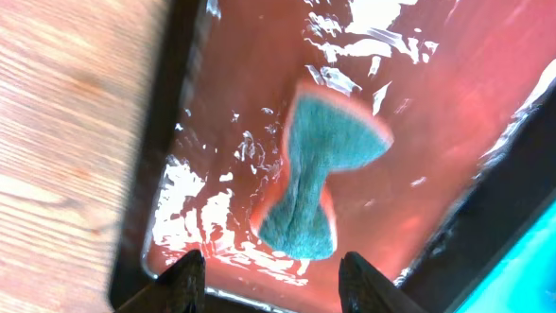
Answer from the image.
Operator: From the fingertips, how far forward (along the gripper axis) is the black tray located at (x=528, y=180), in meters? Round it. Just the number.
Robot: 0.06
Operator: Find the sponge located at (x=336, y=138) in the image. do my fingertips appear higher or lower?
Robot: lower
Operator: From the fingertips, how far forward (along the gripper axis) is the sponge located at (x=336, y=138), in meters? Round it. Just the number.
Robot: 0.06
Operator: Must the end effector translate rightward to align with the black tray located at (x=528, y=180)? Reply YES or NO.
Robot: YES
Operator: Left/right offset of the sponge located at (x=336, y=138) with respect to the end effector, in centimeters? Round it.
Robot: right: 3
